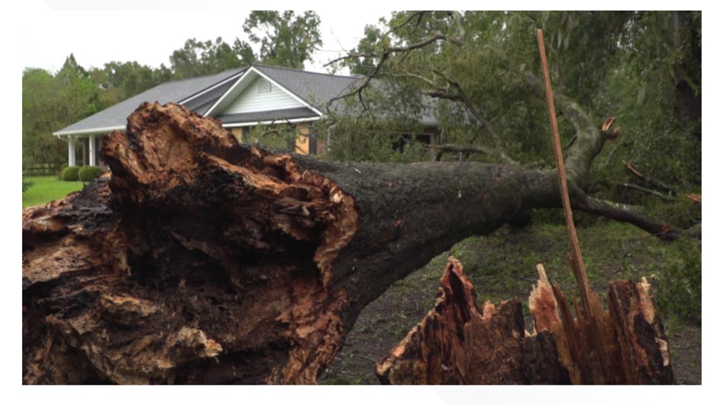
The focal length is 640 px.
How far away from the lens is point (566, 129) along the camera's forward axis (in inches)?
436

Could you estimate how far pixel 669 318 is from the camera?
5.52m

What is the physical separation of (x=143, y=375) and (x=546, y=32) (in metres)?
8.82

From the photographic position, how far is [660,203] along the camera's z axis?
8469 millimetres

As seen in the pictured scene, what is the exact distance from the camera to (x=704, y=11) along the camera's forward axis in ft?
19.4

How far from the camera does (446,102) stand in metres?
9.80

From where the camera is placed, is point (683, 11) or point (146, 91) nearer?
point (683, 11)

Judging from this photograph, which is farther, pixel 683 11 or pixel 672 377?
pixel 683 11

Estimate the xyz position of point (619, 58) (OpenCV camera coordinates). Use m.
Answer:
(4.09, -2.27, 10.06)

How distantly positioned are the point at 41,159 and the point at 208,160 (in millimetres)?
4318

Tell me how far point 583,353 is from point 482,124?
251 inches

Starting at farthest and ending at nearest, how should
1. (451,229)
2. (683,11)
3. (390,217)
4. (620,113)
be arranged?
(620,113), (683,11), (451,229), (390,217)

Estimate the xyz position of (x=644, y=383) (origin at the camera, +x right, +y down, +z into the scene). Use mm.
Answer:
(1533, 976, 3436)

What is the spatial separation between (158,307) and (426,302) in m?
3.63

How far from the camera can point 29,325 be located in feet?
11.0

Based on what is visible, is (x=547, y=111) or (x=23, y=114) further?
(x=547, y=111)

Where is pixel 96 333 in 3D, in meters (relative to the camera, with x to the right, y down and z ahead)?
(-1.32, 0.66, 3.20)

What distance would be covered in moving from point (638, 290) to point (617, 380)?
0.50m

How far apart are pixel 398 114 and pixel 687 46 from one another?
4089 millimetres

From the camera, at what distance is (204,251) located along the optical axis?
346 centimetres

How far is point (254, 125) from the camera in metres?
12.5

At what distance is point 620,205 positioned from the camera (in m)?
7.43

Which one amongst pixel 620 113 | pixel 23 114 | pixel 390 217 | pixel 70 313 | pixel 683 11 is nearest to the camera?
pixel 70 313
